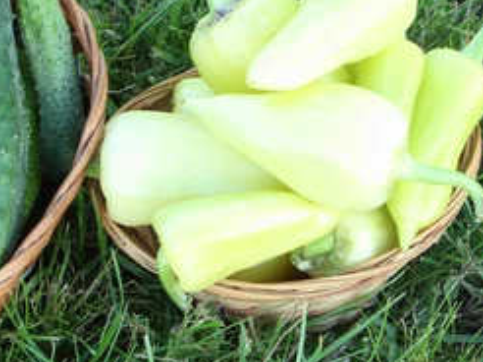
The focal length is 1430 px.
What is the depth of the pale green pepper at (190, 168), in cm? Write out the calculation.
Endpoints: (110, 217), (269, 174)
Real span ≈ 6.7 cm
Apparent span = √((269 - 110)² + (217 - 174)²) = 165 px
Distance = focal length × real span / apparent span = 1430 × 6.7 / 165 = 58.1 cm
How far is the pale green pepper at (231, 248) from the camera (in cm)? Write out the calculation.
Endpoints: (171, 298), (339, 214)
Real span ≈ 7.3 cm
Apparent span = √((339 - 171)² + (298 - 214)²) = 188 px
Distance = focal length × real span / apparent span = 1430 × 7.3 / 188 = 55.5 cm
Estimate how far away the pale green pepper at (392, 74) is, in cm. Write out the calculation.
Endpoints: (350, 67), (413, 110)
Real span ≈ 3.2 cm
Apparent span = √((413 - 350)² + (110 - 67)²) = 76 px
Distance = focal length × real span / apparent span = 1430 × 3.2 / 76 = 60.2 cm
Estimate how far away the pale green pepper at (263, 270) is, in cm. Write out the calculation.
Endpoints: (228, 279), (291, 258)
Real span ≈ 2.8 cm
Apparent span = √((291 - 228)² + (279 - 258)²) = 66 px
Distance = focal length × real span / apparent span = 1430 × 2.8 / 66 = 60.7 cm
